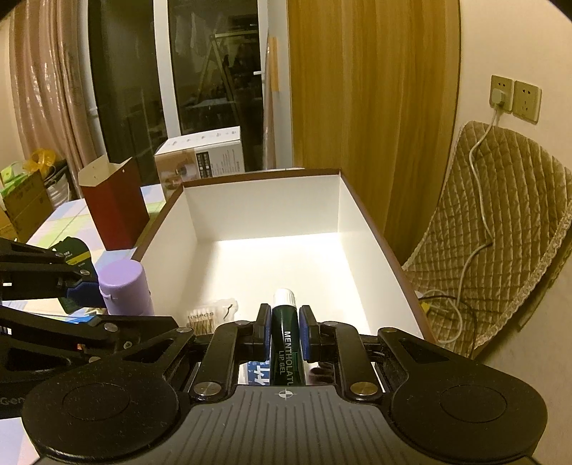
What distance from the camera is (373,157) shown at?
691 mm

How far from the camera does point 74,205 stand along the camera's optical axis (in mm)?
624

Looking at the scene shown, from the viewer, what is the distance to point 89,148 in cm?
129.8

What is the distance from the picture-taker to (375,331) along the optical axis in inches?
10.56

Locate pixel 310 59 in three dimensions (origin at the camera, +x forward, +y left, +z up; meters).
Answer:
(0.519, -0.059, 0.445)

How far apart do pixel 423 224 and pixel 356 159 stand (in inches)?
14.79

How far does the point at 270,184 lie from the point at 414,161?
1.789 ft

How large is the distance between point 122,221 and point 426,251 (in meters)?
0.81

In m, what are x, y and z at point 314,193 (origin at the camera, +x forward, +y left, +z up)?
(0.398, -0.044, 0.082)

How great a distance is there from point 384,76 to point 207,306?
0.66m

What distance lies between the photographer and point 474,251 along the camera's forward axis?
0.54m

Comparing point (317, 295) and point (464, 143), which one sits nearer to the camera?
point (317, 295)

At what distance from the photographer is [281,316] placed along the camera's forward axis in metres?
0.13

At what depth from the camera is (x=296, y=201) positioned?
1.330ft

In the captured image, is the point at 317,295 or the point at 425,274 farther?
the point at 425,274

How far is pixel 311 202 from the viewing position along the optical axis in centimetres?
40.7

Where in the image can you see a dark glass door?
(215,72)

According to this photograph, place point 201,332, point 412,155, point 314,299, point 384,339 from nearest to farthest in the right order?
point 384,339, point 201,332, point 314,299, point 412,155
